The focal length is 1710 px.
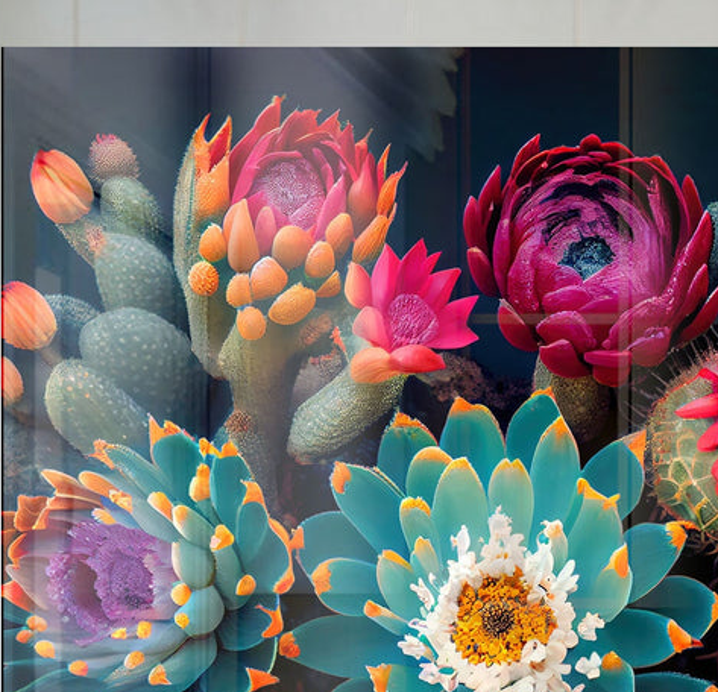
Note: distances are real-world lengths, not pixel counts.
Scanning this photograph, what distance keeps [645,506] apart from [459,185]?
0.45 metres

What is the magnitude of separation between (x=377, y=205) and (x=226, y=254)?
19 cm

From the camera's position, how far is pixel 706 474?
2.06 metres

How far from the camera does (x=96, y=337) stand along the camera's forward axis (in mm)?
2082

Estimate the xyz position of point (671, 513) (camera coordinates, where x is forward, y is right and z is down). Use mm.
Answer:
(2059, 381, 204)

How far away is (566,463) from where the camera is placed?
2061mm

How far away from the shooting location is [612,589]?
2056mm

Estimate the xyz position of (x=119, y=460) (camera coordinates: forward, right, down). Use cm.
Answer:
(208, -29, 14)

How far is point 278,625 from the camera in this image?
6.78ft

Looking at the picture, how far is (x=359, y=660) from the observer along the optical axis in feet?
6.77

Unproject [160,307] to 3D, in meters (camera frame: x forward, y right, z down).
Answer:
(2.08, -0.24, -0.05)

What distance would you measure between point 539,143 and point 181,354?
500 millimetres

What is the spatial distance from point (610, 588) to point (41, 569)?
697mm

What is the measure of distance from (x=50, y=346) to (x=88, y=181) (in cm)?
20

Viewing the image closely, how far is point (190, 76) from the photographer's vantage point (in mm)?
2086

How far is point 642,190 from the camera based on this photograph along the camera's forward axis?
2.07 m

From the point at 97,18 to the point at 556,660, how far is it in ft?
3.12

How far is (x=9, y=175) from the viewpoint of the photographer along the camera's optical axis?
209 centimetres
